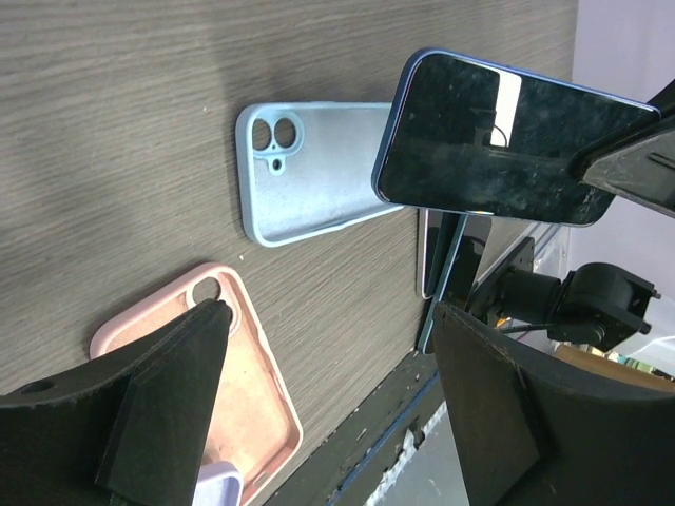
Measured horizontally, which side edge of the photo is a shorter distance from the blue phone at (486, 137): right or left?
right
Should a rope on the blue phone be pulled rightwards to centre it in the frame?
no
